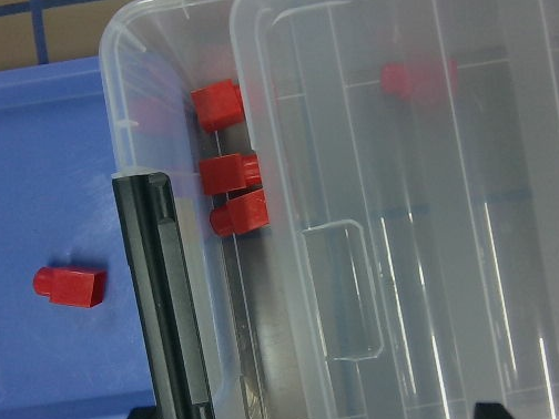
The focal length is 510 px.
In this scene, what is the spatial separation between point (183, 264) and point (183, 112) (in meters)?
0.17

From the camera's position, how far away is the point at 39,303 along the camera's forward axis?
1.590ft

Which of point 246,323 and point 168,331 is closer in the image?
point 168,331

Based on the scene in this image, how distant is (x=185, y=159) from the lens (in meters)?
0.42

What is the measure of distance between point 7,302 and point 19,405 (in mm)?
101

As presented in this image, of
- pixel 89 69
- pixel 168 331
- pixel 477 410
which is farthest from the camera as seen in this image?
pixel 89 69

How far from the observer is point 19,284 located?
485mm

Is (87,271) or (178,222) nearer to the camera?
(178,222)

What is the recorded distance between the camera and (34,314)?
0.48 m

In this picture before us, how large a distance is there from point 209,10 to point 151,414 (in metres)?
0.26

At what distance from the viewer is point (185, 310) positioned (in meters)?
0.32

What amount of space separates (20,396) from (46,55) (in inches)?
12.81

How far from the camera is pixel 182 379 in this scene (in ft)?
1.03

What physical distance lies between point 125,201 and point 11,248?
242 mm

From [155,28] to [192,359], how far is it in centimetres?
21.3

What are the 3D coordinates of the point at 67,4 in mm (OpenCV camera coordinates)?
(-198, -191, 483)

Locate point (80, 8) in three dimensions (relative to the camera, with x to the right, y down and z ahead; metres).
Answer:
(-0.185, -0.187, 0.482)

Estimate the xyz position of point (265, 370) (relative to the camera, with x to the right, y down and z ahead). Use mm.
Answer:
(-13, 153, 481)

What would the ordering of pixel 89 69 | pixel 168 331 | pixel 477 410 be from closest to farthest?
1. pixel 477 410
2. pixel 168 331
3. pixel 89 69

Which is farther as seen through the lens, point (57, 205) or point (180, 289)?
point (57, 205)

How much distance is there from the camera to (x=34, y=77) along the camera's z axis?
0.46 meters

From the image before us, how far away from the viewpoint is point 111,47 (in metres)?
0.32

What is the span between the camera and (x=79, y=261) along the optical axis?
48.4 cm
